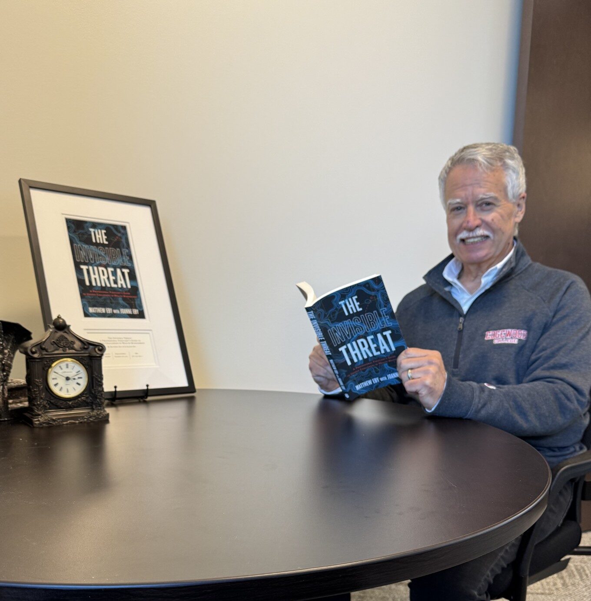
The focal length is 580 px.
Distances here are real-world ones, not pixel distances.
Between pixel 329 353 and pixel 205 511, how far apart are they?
76cm

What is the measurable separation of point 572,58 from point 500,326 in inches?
59.5

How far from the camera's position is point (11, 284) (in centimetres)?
163

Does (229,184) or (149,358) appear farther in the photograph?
(229,184)

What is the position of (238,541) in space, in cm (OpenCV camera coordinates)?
(-6, 25, 61)

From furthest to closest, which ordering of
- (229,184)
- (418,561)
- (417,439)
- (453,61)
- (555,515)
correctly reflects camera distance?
(453,61), (229,184), (555,515), (417,439), (418,561)

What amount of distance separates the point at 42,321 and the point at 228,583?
1337mm

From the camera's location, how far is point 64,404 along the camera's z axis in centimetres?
121

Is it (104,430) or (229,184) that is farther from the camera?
(229,184)

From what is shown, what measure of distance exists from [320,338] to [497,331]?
0.54 m

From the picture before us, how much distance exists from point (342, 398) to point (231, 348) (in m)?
0.51

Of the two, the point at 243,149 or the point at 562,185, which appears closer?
the point at 243,149

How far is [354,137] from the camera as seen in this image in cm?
219

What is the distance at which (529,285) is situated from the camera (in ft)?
5.47

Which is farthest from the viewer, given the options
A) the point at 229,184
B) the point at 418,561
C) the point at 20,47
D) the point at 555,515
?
the point at 229,184

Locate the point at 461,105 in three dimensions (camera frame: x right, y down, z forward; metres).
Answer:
(0.69, -0.81, 2.40)

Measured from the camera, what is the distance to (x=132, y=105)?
179 cm

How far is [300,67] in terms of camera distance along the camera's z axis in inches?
81.0

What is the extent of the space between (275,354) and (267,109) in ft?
2.81

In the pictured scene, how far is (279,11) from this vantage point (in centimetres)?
201

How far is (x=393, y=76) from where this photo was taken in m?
2.26

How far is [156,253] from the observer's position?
1.74 meters

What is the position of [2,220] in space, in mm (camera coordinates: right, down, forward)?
(-817, -223, 1618)
